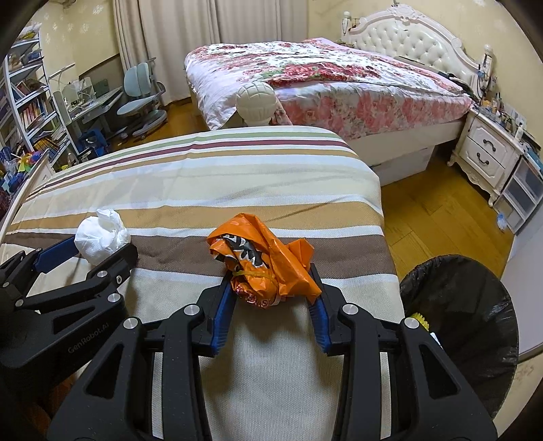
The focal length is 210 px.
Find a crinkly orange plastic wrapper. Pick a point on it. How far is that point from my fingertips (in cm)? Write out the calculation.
Where the fingertips would meet: pixel (273, 276), depth: about 12.9 cm
Crinkly orange plastic wrapper: pixel (268, 270), depth: about 9.5 cm
Ahead = object depth - fingertip depth = 9.5 - 12.9 = -3.4 cm
Right of the fingertips: about -0.3 cm
Down from the fingertips: about -1.3 cm
Total distance = sqrt(ahead^2 + right^2 + down^2) = sqrt((-3.4)^2 + (-0.3)^2 + (-1.3)^2) = 3.7 cm
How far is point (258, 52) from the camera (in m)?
0.988
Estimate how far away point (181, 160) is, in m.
0.218
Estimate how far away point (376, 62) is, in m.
0.954
